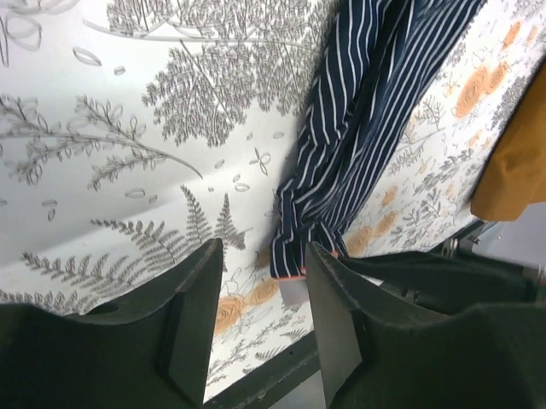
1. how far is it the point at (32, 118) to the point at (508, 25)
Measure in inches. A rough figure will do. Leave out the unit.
14
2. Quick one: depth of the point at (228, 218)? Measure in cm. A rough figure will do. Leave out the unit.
20
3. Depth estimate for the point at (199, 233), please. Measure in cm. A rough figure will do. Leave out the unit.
19
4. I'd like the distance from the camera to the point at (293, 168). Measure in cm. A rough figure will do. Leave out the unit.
21
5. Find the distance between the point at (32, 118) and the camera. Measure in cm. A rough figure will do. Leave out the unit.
11
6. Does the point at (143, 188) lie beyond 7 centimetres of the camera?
Yes
